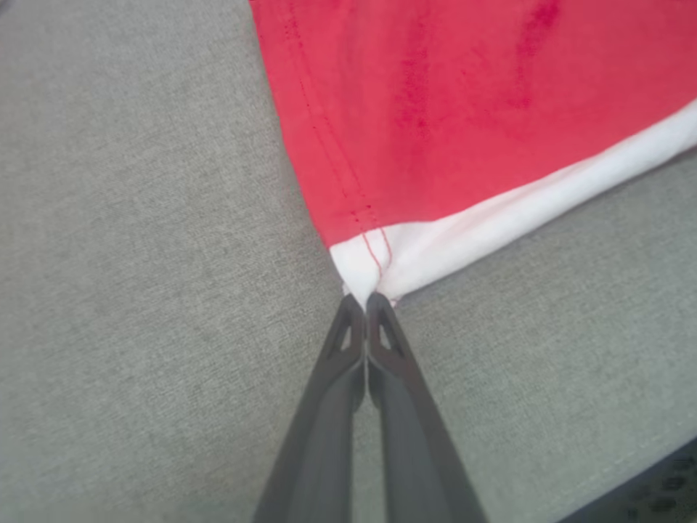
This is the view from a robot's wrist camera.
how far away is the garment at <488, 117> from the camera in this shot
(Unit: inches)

5.4 in

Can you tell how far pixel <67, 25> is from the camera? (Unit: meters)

0.166 m

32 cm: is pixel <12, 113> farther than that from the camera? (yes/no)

no

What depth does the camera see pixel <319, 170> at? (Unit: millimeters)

134 mm

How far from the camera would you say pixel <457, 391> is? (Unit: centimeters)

12.2 cm

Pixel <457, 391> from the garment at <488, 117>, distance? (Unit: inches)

4.1 in

